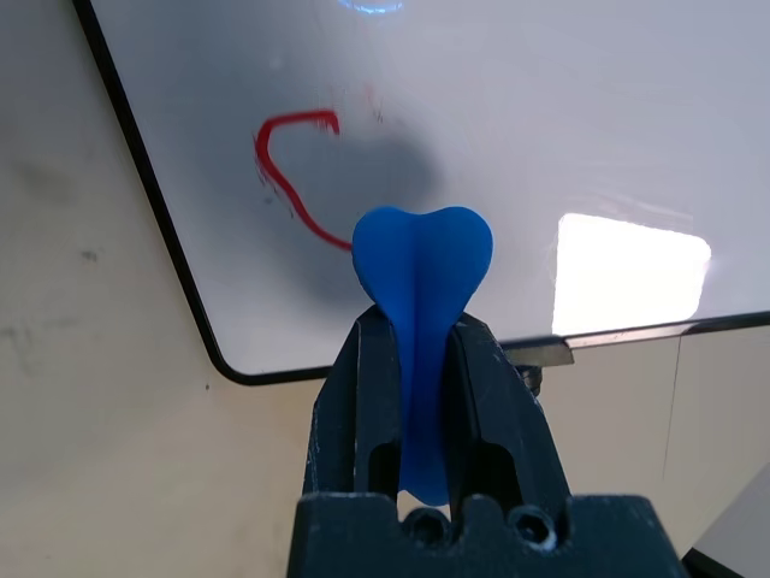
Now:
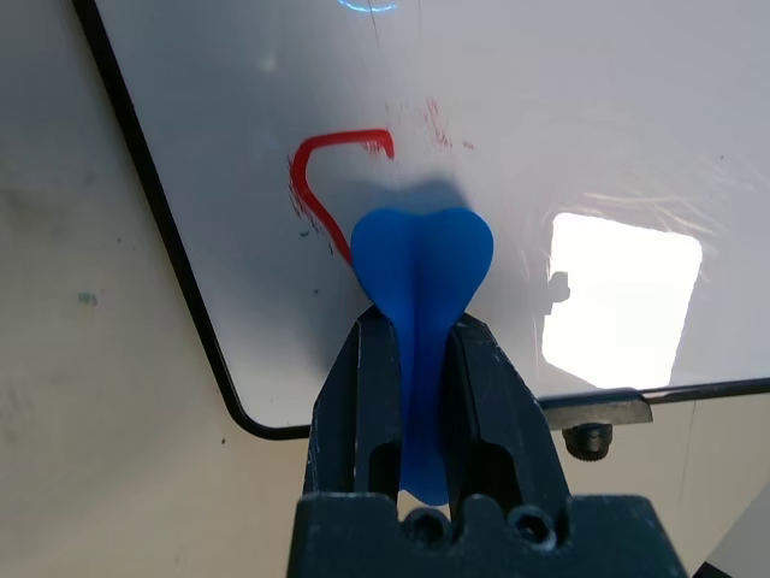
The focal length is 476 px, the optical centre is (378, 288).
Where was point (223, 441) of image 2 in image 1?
[206, 387]
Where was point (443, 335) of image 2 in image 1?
on the gripper
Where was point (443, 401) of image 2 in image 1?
on the gripper
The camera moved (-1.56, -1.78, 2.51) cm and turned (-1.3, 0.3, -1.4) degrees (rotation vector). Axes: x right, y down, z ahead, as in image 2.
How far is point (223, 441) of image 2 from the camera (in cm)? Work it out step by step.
Same point in image 1: (206, 387)
Lens distortion: small
With the camera's turn undone = (206, 387) rotated by (1.3, -0.3, 1.4) degrees = (202, 372)
Disparity in y = 372 − 441 = -69 px
Pixels from centre = 372 − 288 = 84 px
Depth = (focal length × move down − pixels from centre × move ahead) / disparity = (476 × (-1.78) − 84 × 2.51) / (-69) = (-847.28 − 210.84) / (-69) = -1058.12 / (-69) = 15.3 cm
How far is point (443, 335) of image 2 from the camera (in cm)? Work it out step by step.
Same point in image 1: it moves with the camera, so can't triangulate
Estimated depth ≈ 10.7 cm
